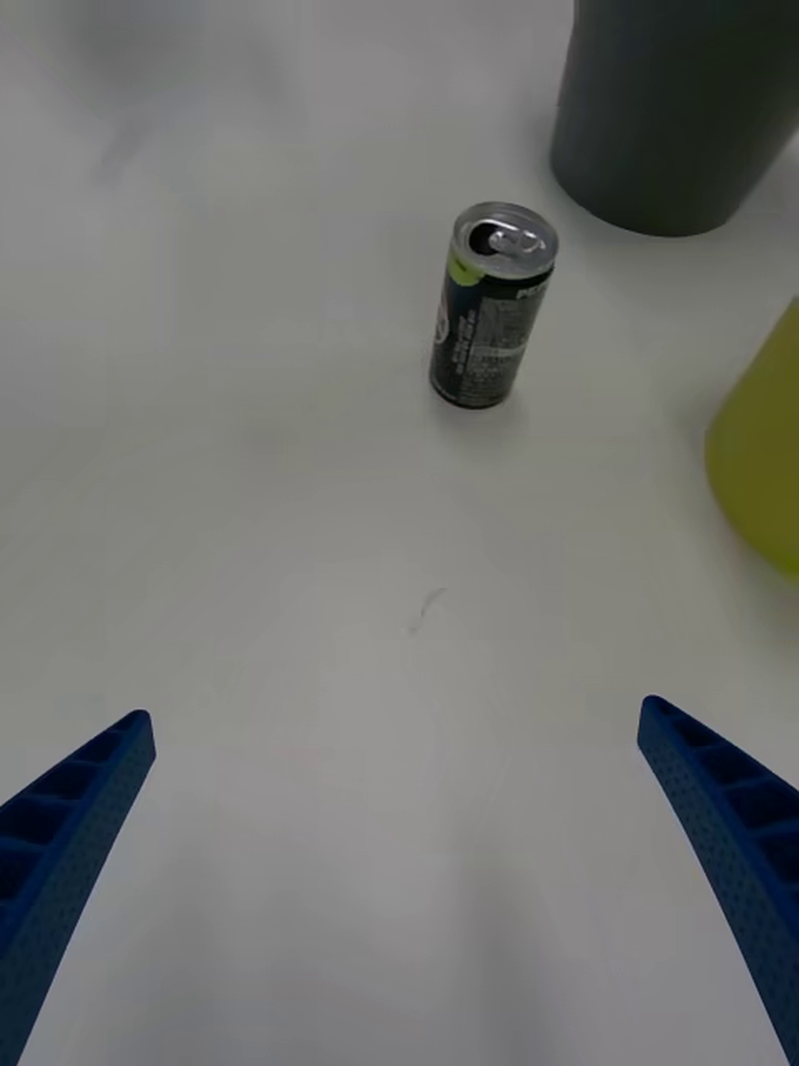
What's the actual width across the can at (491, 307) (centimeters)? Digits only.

4.9

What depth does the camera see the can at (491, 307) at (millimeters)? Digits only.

317

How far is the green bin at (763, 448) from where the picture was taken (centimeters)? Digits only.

32.8

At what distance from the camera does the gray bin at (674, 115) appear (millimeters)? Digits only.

402

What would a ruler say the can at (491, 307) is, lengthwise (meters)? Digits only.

0.111

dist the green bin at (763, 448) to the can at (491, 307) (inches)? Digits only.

6.1

